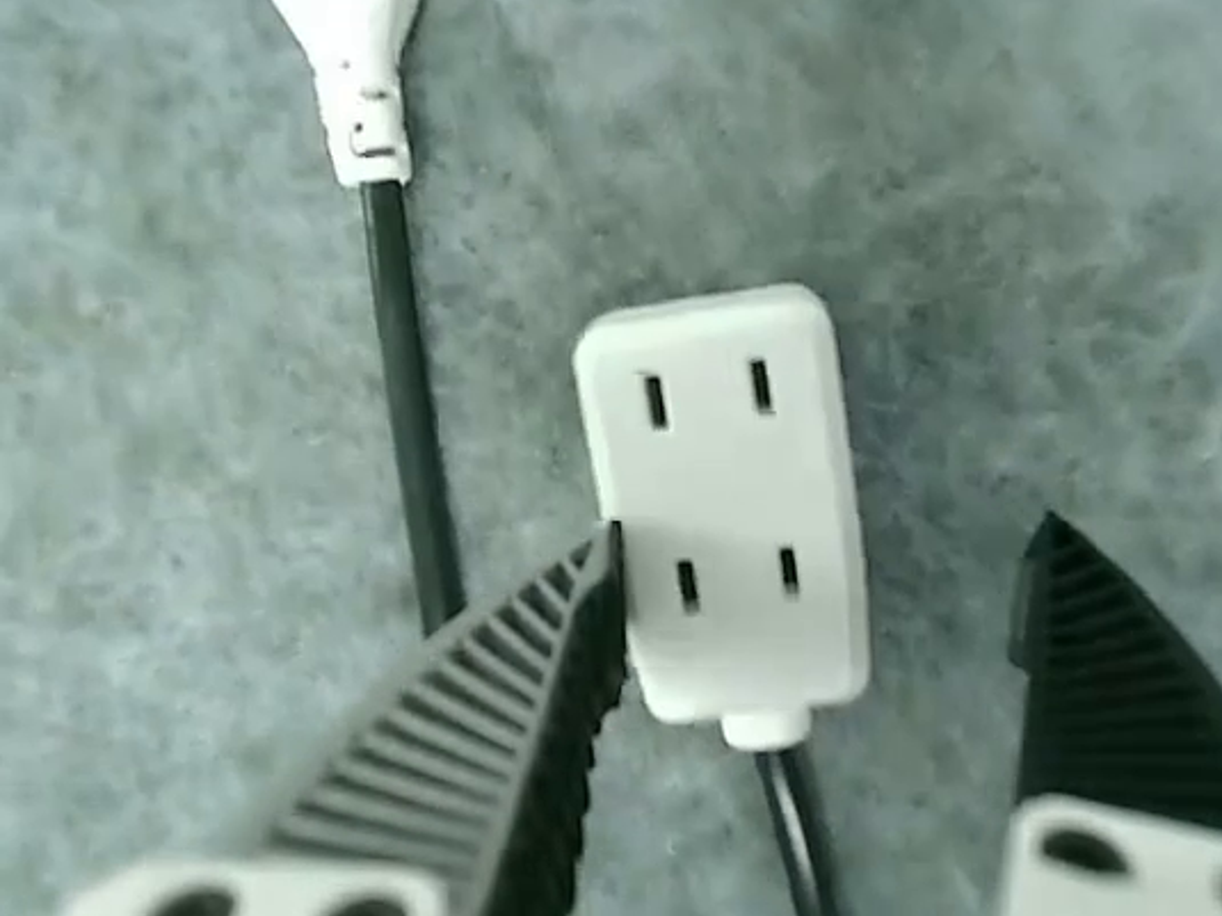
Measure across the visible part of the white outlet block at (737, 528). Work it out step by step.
True size ≈ 5.8 cm
Edge pixels: (694, 298), (778, 747)
Apparent size = √((778 − 694)² + (747 − 298)²) = 457 px
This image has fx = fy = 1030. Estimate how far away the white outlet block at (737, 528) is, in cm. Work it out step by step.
Depth = focal length × true size / apparent size = 1030 × 5.8 / 457 = 13.1 cm
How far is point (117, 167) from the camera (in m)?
0.144
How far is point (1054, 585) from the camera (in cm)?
10.9
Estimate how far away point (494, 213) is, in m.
0.141
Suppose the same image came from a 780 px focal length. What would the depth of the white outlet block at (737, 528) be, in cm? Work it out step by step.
Depth = focal length × true size / apparent size = 780 × 5.8 / 457 = 9.9 cm
